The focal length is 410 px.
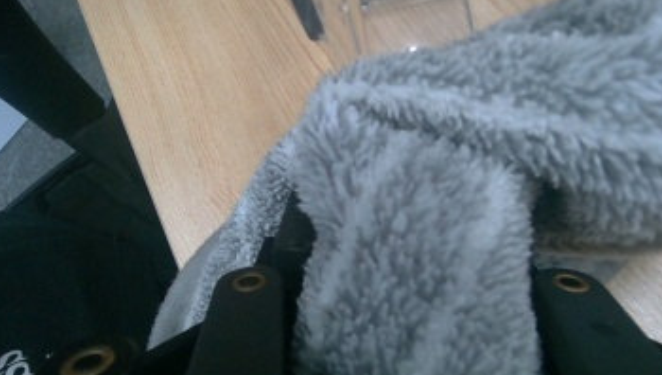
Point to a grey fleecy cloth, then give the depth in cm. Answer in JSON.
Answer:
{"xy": [475, 192], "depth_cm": 7.1}

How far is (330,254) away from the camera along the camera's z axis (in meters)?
0.07

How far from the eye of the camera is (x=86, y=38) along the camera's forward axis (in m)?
1.08

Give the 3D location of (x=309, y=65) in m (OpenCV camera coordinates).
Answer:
(-0.009, -0.050, 0.170)

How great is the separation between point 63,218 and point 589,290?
312mm

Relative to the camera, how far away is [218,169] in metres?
0.17

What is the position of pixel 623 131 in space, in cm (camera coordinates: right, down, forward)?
(5.0, -0.9, 6.7)

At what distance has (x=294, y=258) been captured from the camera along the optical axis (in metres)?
0.08

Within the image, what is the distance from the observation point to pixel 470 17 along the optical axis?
160 millimetres

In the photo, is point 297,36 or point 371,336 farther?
point 297,36

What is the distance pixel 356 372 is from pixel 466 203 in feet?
0.11

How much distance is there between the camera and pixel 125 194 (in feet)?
0.90

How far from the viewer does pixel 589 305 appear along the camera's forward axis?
0.07 m

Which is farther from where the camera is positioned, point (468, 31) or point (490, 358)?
point (468, 31)

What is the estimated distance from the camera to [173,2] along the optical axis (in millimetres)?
199

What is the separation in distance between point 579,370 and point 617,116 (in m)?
0.04

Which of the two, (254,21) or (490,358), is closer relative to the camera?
(490,358)

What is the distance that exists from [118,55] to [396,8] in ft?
0.43
